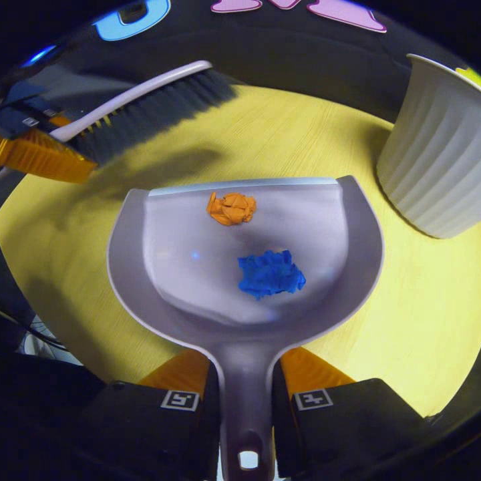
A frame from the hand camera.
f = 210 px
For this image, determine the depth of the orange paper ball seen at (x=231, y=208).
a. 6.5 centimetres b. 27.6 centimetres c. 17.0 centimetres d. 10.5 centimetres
c
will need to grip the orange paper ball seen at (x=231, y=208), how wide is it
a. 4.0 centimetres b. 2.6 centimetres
a
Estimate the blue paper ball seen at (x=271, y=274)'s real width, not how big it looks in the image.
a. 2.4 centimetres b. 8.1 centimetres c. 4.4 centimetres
c
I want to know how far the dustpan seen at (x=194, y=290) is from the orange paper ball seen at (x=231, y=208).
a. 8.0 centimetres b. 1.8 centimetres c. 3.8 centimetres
a
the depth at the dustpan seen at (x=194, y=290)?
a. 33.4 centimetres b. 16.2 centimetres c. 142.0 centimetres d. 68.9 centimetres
b
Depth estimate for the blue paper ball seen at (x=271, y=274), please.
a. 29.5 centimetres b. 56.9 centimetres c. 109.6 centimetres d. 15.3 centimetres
d
